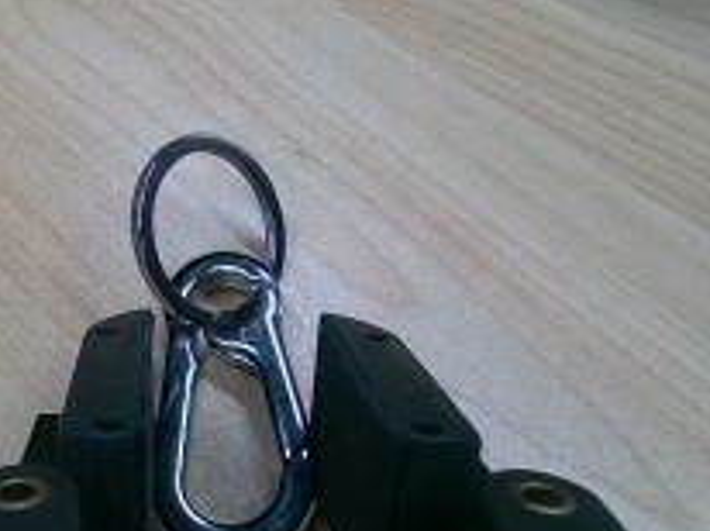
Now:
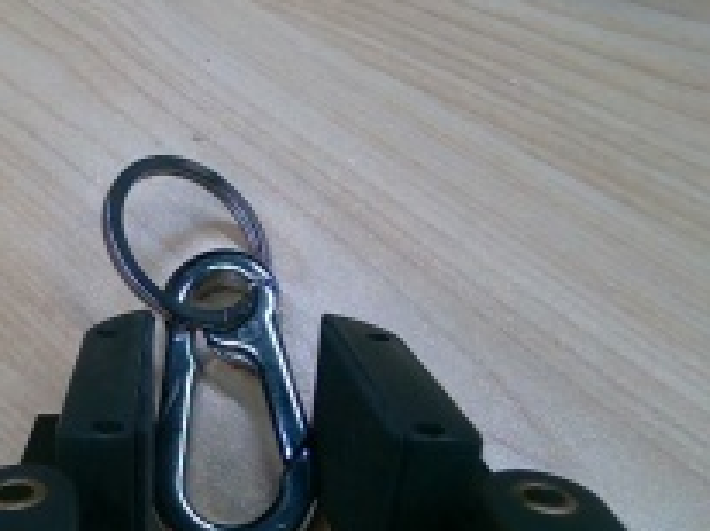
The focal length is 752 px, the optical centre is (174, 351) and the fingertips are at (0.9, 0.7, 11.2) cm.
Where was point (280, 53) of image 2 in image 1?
[386, 71]
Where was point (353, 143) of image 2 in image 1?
[460, 168]
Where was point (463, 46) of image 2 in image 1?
[573, 75]
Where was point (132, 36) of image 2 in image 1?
[234, 44]
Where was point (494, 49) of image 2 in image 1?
[605, 80]
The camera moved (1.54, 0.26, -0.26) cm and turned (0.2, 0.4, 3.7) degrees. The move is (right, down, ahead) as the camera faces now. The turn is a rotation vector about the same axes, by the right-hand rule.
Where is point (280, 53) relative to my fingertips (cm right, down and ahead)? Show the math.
Same point in image 1: (386, 71)
Lens distortion: small
With the camera's turn undone = (386, 71) rotated by (-0.2, -0.4, -3.7) degrees = (362, 62)
Disparity in x = 362 − 280 = 82 px
Pixels from centre = 362 − 174 = 188 px
Depth = (focal length × move right − pixels from centre × move ahead) / disparity = (752 × 1.54 − 188 × (-0.26)) / 82 = (1158.08 − (-48.88)) / 82 = 1206.96 / 82 = 14.7 cm
Right of the camera = (x − centre x) × depth / focal length = (280 − 174) × 14.7 / 752 = 2.1 cm
Down from the camera = (y − centre y) × depth / focal length = (53 − 351) × 14.7 / 752 = -5.8 cm
Offset = (right, down, depth) − fingertips = (2.1, -5.8, 14.7) − (0.9, 0.7, 11.2) = (1.2, -6.5, 3.5) cm
Would the fingertips close on that exact spot? no
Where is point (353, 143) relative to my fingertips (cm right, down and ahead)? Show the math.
Same point in image 1: (460, 168)
Lens distortion: small
With the camera's turn undone = (460, 168) rotated by (-0.2, -0.4, -3.7) degrees = (441, 153)
Disparity in x = 441 − 353 = 88 px
Pixels from centre = 441 − 174 = 267 px
Depth = (focal length × move right − pixels from centre × move ahead) / disparity = (752 × 1.54 − 267 × (-0.26)) / 88 = (1158.08 − (-69.42)) / 88 = 1227.5 / 88 = 13.9 cm
Right of the camera = (x − centre x) × depth / focal length = (353 − 174) × 13.9 / 752 = 3.3 cm
Down from the camera = (y − centre y) × depth / focal length = (143 − 351) × 13.9 / 752 = -3.8 cm
Offset = (right, down, depth) − fingertips = (3.3, -3.8, 13.9) − (0.9, 0.7, 11.2) = (2.4, -4.5, 2.7) cm
Would the fingertips close on that exact spot? no
